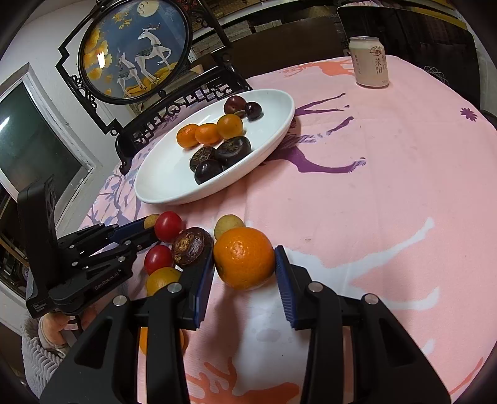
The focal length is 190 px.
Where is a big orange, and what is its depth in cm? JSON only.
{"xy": [244, 253], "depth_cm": 10.8}
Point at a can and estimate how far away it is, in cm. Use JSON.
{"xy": [371, 76], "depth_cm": 20.9}
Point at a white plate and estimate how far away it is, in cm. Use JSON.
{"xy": [164, 177], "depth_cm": 27.8}
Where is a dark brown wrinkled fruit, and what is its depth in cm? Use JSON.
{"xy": [235, 103], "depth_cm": 27.8}
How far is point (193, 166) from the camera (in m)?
0.217
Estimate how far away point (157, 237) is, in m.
0.193
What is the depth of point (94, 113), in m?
0.354
